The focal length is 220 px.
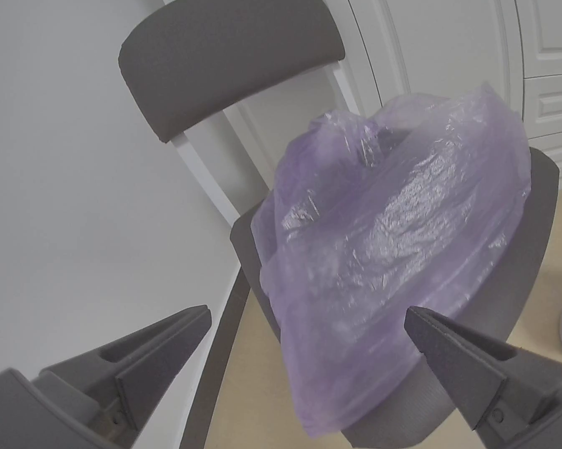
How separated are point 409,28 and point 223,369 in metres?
1.04

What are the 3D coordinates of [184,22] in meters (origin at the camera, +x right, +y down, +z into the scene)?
(-0.154, -0.291, 0.227)

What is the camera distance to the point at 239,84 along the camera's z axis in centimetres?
29.5

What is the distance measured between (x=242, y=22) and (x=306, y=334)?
411 millimetres

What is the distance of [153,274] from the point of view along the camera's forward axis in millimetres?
529

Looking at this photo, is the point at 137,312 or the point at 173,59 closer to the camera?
the point at 173,59

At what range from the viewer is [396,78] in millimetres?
379

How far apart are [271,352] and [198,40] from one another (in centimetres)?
76.5

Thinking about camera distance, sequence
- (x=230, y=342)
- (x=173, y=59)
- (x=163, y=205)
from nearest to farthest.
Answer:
(x=173, y=59), (x=163, y=205), (x=230, y=342)

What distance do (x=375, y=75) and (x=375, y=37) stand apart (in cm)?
8.5

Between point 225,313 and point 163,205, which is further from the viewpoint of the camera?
point 225,313

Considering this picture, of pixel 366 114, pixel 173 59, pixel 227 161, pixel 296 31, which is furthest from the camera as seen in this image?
pixel 227 161

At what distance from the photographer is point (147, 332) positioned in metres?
0.07

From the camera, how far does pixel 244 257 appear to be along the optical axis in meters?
0.29

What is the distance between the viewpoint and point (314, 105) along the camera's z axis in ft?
1.54

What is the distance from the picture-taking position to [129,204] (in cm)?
50.1

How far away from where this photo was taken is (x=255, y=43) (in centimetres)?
27.6

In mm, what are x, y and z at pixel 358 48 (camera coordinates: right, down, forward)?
(159, -380, 357)

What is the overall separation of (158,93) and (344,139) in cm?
26.5

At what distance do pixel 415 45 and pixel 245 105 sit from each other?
43.5 cm

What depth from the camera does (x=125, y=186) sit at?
49.5 centimetres

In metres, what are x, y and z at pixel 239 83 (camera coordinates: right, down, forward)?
(-0.070, -0.217, 0.294)

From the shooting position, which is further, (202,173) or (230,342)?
(230,342)
